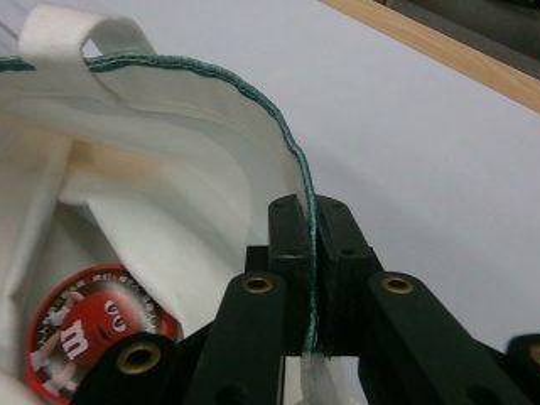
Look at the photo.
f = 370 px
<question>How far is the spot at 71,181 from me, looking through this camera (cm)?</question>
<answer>23.9cm</answer>
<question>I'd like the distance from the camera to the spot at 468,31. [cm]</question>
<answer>138.3cm</answer>
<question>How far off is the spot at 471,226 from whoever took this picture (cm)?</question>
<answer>28.2cm</answer>
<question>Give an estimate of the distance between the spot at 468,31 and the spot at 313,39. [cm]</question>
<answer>130.7cm</answer>
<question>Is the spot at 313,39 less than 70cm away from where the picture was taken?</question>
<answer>Yes</answer>
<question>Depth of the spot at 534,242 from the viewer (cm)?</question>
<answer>27.7cm</answer>
